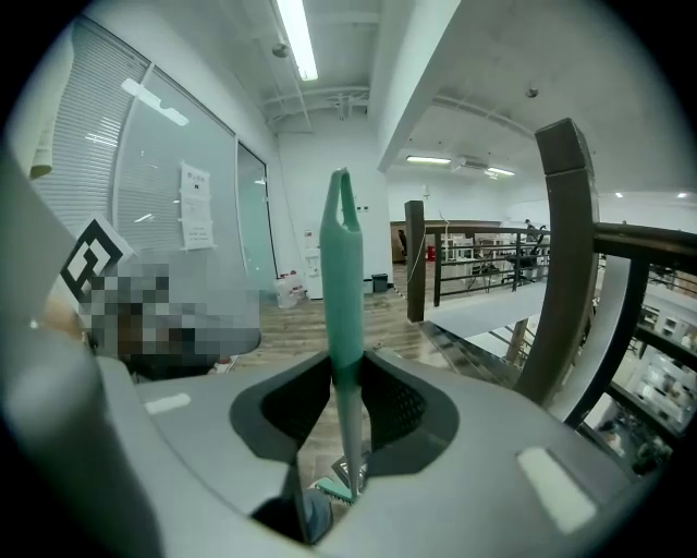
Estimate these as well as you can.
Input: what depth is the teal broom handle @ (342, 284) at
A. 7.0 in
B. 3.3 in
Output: B. 3.3 in
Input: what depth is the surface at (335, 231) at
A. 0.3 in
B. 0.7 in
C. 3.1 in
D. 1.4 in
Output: C. 3.1 in
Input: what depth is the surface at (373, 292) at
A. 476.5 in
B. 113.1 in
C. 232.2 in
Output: B. 113.1 in
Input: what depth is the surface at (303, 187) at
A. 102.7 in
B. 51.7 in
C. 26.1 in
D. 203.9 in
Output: A. 102.7 in
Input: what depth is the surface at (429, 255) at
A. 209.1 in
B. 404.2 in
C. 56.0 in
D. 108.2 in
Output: A. 209.1 in
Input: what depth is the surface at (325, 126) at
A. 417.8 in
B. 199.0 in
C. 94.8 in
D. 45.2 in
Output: C. 94.8 in
